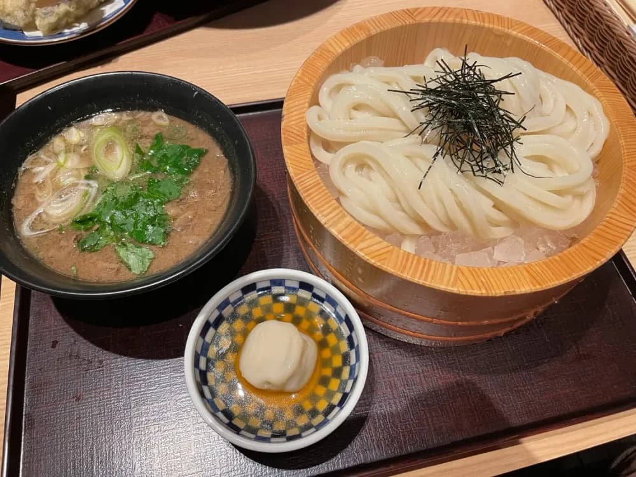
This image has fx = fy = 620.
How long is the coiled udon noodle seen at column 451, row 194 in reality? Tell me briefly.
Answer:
16 cm end to end.
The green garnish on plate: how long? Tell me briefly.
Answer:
Looks like 8 cm.
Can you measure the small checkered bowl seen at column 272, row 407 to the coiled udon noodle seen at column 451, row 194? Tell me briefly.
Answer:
15 cm or so.
